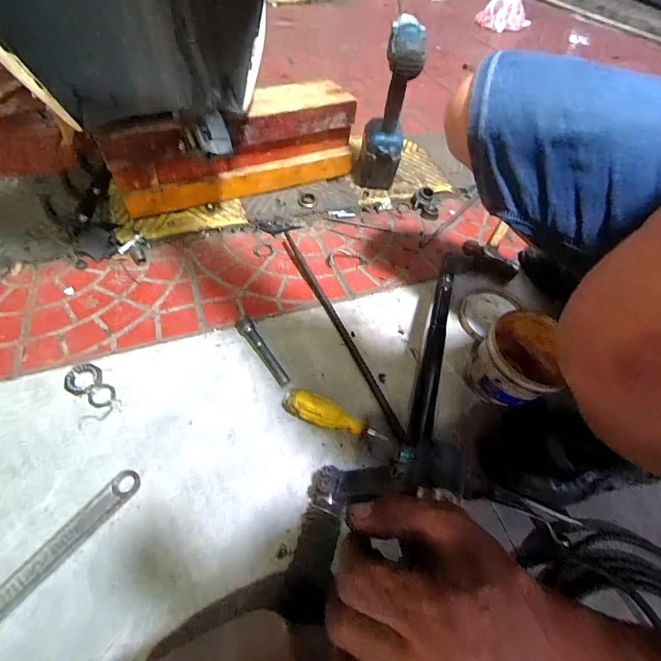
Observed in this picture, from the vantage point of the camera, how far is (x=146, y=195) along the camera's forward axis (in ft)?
2.116

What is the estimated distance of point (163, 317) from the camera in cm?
56.2

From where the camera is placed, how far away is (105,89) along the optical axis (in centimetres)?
50.1

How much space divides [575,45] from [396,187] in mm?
1694

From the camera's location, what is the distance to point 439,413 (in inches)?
20.52

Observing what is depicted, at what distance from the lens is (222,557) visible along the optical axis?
1.258 ft

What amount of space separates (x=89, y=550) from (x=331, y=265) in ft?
1.735

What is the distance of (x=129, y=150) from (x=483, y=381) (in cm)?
66.5

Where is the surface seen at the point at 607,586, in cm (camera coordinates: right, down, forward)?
(32.8, 30.4, 41.7)

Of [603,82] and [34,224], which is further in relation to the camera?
[34,224]

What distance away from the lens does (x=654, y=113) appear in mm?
352

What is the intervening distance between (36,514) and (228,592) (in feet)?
0.775

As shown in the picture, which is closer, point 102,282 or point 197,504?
point 197,504

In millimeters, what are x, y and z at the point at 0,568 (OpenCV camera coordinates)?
(-347, 251, 370)

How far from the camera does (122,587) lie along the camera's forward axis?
37.6cm

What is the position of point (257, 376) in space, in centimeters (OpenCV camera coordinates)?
(-10.8, 6.8, 52.2)

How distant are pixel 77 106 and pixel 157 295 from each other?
28.0cm

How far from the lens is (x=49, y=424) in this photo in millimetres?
452

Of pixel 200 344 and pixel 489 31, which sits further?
pixel 489 31

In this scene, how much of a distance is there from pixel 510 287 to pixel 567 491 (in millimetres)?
351

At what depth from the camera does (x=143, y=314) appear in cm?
56.6

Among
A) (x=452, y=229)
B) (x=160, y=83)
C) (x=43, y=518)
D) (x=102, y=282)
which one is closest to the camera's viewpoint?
(x=43, y=518)

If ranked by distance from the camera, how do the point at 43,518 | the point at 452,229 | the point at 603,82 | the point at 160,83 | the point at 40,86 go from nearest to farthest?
the point at 603,82 < the point at 43,518 < the point at 40,86 < the point at 160,83 < the point at 452,229
